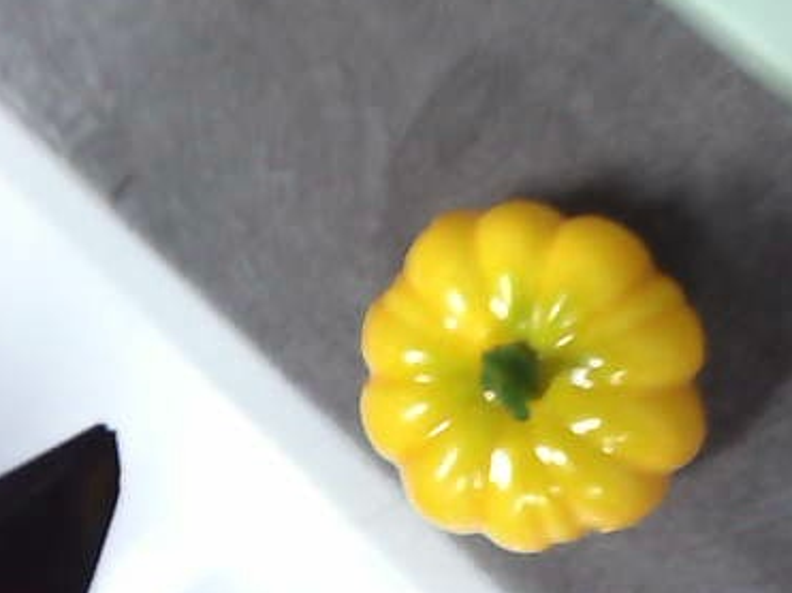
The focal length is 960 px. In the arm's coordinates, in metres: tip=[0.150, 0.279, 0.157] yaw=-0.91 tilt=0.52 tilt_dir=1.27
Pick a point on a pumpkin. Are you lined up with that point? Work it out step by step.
Pumpkin: at (532, 374)
Where the gripper would land: (598, 384)
Error right in the picture ≈ -0.014 m
Error up in the picture ≈ 0.001 m
Picture right, in the arm's axes = (cos(yaw), sin(yaw)) = (cos(-0.91), sin(-0.91)) = (0.614, -0.790)
Picture up, in the arm's axes = (-sin(yaw), cos(yaw)) = (0.790, 0.614)
Move = error right * picture right + error up * picture up = -0.014 * (0.614, -0.790) + 0.001 * (0.790, 0.614) = (-0.008, 0.012) m
New position = tip + move = (0.150, 0.279) + (-0.008, 0.012) = (0.142, 0.291) m
Distance to move = sqrt((-0.008)^2 + 0.012^2) = 0.014 m
Lined up (within 0.02 m)? 0.014 < 0.02, so yes
